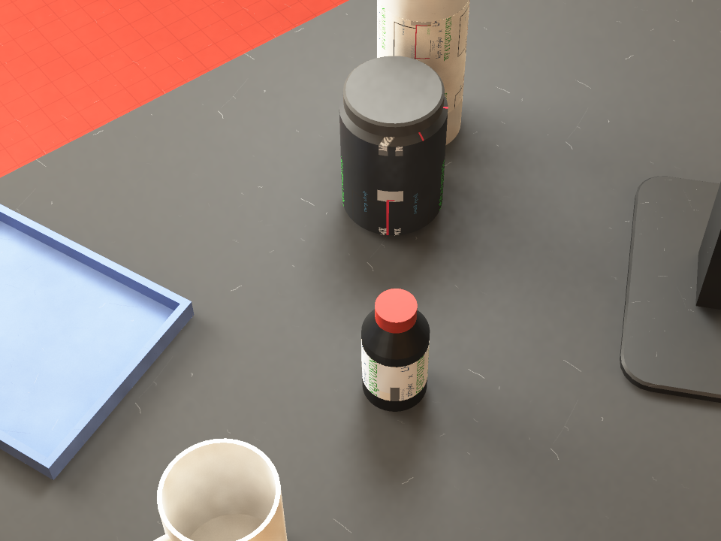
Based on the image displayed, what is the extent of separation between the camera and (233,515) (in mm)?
914

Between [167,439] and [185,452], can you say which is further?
[167,439]

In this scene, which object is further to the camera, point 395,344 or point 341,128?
point 341,128

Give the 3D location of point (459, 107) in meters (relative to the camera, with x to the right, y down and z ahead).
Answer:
(0.087, -0.143, 1.122)

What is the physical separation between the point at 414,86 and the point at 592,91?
9.95 inches

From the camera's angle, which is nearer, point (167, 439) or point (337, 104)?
point (167, 439)

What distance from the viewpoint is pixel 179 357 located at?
3.292 ft

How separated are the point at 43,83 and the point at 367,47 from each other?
1.116m

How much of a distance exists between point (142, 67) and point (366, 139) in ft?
4.272

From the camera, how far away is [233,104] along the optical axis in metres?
1.176

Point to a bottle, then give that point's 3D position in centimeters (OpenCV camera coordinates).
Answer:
[395,352], at (2.5, 5.8, 91.3)

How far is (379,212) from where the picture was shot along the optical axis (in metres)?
1.049

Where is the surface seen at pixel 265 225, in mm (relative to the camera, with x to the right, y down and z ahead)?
(-81, -39, 1086)

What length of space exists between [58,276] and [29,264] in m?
0.029

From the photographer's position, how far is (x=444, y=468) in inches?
37.01

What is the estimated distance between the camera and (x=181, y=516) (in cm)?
87.3

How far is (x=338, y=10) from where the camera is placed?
1.255 meters

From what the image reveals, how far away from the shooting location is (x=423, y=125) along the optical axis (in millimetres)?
983
